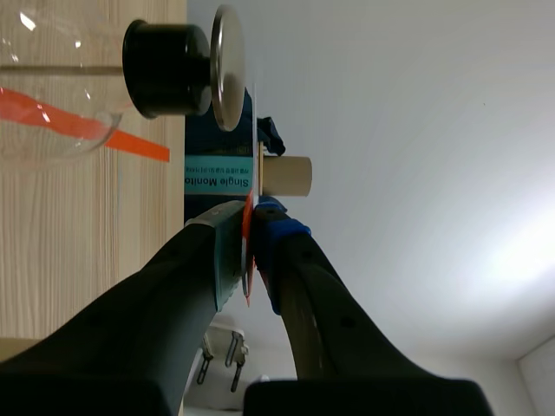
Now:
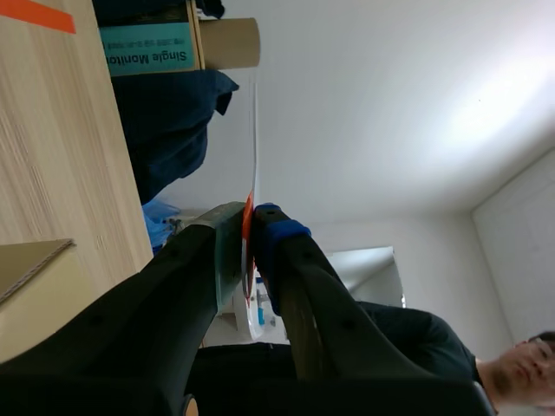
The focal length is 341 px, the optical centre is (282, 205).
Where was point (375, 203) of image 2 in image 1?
[409, 335]
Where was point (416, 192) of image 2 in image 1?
[454, 329]
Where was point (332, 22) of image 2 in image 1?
[374, 161]
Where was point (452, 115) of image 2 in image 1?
[490, 253]
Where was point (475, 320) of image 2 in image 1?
out of view
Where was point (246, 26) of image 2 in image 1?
[301, 163]
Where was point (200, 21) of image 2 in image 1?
[264, 156]
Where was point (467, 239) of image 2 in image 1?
[517, 394]
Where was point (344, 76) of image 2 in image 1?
[382, 207]
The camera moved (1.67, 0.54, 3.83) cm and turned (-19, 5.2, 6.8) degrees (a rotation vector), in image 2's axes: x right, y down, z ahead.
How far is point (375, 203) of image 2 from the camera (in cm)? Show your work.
Match in image 1: (409, 335)
Lens distortion: small
With the camera's turn undone = (409, 335) rotated by (19, -5.2, -6.8) degrees = (375, 202)
Parallax in y = 202 - 203 = -1 px, too small to triangulate
Depth by eye ≈ 228.8 cm
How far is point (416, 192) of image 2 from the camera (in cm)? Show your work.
Match in image 1: (454, 329)
Lens distortion: small
With the camera's turn undone = (454, 329) rotated by (19, -5.2, -6.8) degrees = (415, 191)
Parallax in x = 415 - 416 = -1 px, too small to triangulate
Depth by eye ≈ 218.7 cm
